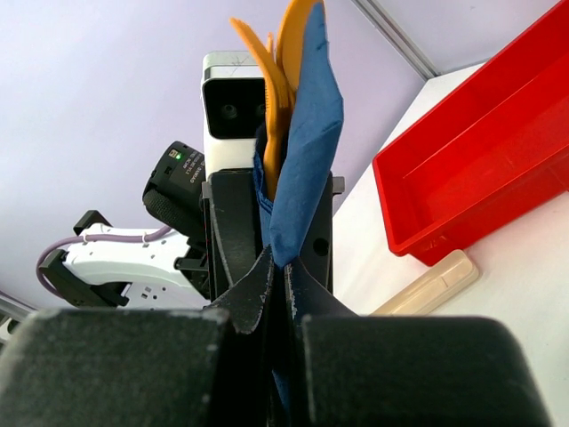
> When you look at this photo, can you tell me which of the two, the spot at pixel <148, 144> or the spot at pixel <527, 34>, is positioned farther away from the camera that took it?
The spot at pixel <148, 144>.
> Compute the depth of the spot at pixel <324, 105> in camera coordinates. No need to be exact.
113 mm.
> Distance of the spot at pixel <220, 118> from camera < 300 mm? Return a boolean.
True
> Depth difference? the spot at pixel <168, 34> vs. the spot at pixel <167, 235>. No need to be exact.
359 mm.
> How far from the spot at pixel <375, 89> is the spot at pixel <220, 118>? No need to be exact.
803 mm.
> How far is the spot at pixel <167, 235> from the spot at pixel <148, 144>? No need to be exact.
452 mm.
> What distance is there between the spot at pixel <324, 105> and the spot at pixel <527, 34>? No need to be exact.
630 mm.
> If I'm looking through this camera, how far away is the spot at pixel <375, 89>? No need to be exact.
898 mm.
